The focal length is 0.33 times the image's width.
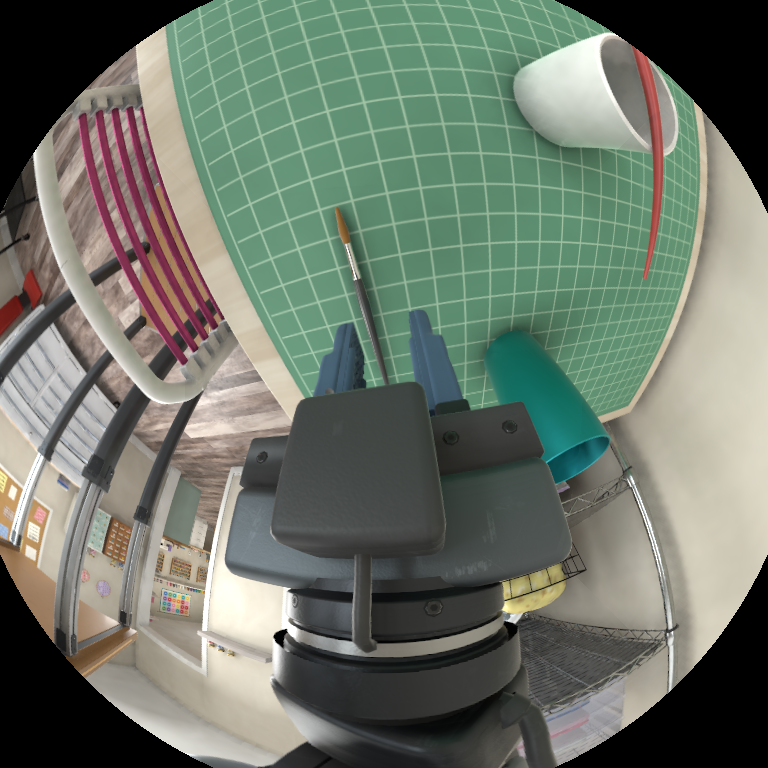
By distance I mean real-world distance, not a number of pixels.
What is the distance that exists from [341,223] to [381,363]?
13.7 centimetres

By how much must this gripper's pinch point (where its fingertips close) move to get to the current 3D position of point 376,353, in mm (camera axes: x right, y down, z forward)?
(-8, 1, 84)

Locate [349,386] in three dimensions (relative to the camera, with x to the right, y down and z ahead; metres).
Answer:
(-0.015, 0.001, 0.109)

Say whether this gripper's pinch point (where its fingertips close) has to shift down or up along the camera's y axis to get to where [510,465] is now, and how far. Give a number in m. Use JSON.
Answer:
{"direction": "down", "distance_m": 0.052}

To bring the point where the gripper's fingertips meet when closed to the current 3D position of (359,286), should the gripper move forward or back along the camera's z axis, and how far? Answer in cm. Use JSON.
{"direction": "forward", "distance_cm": 3.5}

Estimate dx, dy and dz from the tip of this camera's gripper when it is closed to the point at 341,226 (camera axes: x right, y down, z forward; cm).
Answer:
(-3.1, -8.2, 0.0)

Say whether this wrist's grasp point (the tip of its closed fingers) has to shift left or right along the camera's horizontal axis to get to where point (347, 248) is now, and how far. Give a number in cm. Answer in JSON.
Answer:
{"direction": "left", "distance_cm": 2.8}

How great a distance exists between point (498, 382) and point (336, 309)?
16.0cm

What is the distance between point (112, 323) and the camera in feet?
0.426

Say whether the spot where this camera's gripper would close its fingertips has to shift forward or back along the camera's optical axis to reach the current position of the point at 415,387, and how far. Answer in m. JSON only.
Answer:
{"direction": "back", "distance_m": 0.100}

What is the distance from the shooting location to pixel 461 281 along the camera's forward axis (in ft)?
0.647

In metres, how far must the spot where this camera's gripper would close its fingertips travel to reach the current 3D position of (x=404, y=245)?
0.081

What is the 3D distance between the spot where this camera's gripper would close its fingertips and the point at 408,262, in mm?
75

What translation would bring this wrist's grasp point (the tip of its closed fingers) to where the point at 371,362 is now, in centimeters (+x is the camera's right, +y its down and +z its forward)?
(-1.3, 0.9, 10.1)

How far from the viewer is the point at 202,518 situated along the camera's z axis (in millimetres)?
4160

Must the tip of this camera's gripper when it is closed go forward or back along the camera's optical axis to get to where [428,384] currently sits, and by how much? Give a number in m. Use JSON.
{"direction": "back", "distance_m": 0.057}

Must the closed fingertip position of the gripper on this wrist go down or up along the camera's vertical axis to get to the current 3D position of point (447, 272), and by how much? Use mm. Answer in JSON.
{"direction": "up", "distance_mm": 62}

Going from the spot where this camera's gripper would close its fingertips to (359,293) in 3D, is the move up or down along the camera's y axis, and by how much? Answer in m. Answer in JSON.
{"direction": "up", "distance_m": 0.042}

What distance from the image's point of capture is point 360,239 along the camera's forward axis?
17.1 cm
